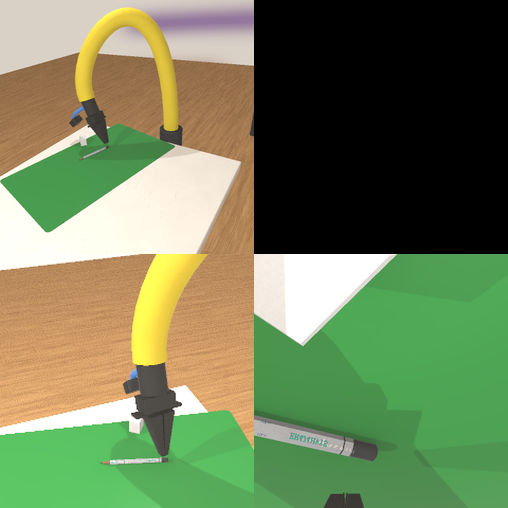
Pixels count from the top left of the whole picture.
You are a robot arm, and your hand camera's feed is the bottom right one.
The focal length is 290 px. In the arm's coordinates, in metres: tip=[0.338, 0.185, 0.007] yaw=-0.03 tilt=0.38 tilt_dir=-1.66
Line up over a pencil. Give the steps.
Pencil: at (257, 425)
Spot straight below the gripper: (349, 448)
Gap right in the picture ≈ -0.037 m
Gap up in the picture ≈ 0.028 m
Picture right, in the arm's axes = (cos(yaw), sin(yaw)) = (cos(-0.03), sin(-0.03)) = (1.000, -0.030)
Picture up, in the arm's axes = (-sin(yaw), cos(yaw)) = (0.030, 1.000)
Move = gap right × picture right + gap up × picture up = -0.037 × (1.000, -0.030) + 0.028 × (0.030, 1.000) = (-0.036, 0.029) m
Target = tip + move = (0.338, 0.185) + (-0.036, 0.029) = (0.302, 0.214) m
Distance to move = √((-0.036)² + 0.029²) = 0.046 m
Lined up already (within 0.02 m)? 0.046 ≥ 0.02, so no
